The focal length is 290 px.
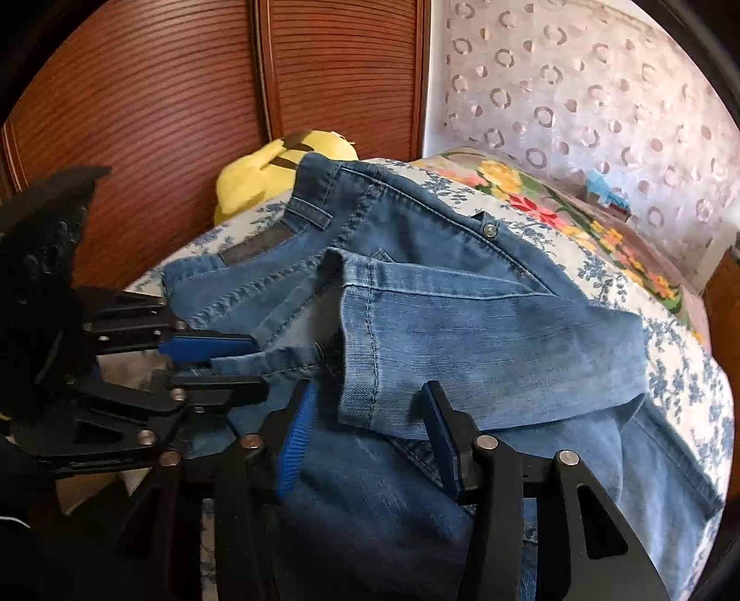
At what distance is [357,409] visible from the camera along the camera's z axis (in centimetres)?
13.8

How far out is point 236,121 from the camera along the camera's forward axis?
0.589 m

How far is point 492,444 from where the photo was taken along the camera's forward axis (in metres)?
0.077

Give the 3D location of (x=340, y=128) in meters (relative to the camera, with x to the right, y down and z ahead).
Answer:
(-0.092, -0.639, 0.862)

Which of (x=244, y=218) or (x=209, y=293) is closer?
(x=209, y=293)

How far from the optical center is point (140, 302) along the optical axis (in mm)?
147

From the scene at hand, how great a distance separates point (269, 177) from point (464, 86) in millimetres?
1875

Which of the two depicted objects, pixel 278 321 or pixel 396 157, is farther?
pixel 396 157

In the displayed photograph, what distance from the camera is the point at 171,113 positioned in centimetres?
44.3

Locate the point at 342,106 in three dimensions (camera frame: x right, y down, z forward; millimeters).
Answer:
(-82, -703, 810)

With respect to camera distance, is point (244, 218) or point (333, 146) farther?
point (333, 146)

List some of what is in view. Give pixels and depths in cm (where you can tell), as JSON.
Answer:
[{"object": "wooden slatted doors", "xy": [139, 116]}, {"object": "folded leg", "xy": [463, 333]}, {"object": "flowered blanket", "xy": [555, 208], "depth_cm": 97.5}]

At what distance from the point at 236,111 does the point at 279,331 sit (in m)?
0.713

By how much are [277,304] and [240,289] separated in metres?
0.034

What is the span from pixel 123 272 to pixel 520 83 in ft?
7.452

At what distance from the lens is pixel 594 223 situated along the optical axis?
93.4cm

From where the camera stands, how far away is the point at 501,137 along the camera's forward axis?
5.453 ft

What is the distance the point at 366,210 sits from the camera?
26.3cm
